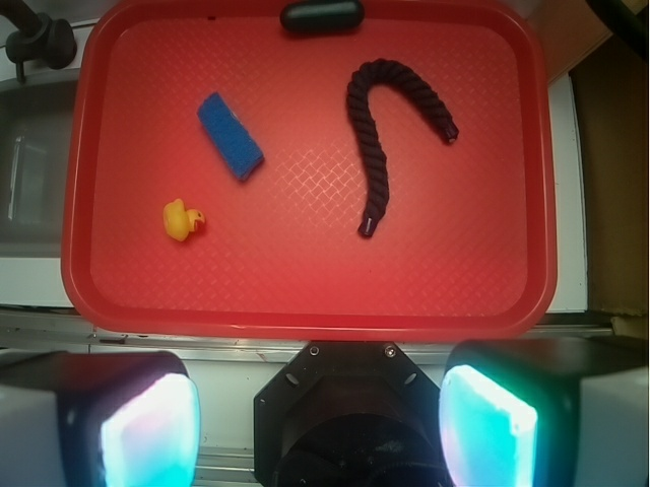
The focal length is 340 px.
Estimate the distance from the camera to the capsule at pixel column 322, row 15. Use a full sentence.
In this image, the depth of the capsule at pixel column 322, row 15 is roughly 0.282 m.

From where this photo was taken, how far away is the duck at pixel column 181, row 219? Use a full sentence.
From the lens, the duck at pixel column 181, row 219 is about 0.262 m away.

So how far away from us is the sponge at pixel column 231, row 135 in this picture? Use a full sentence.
The z-distance from the camera to the sponge at pixel column 231, row 135 is 0.269 m.

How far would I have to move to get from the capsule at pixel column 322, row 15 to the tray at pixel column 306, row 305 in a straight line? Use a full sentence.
The Euclidean distance from the capsule at pixel column 322, row 15 to the tray at pixel column 306, row 305 measures 0.252 m.

